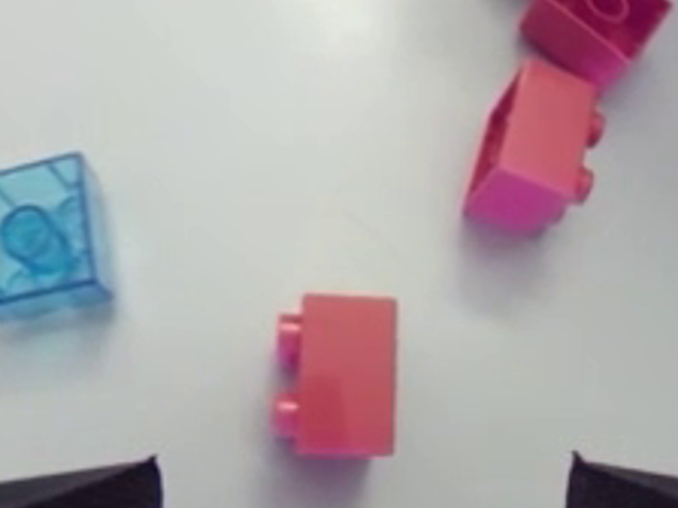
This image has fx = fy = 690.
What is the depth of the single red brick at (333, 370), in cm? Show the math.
Real size ≈ 3.2 cm
Opposite edges: (331, 458), (336, 295)
Size in the image = √((336 - 331)² + (458 - 295)²) = 163 px
Distance from the camera = focal length × real size / size in the image = 690 × 3.2 / 163 = 13.5 cm
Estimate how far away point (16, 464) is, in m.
0.151
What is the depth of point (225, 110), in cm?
17.3
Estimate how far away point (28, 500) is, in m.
0.070
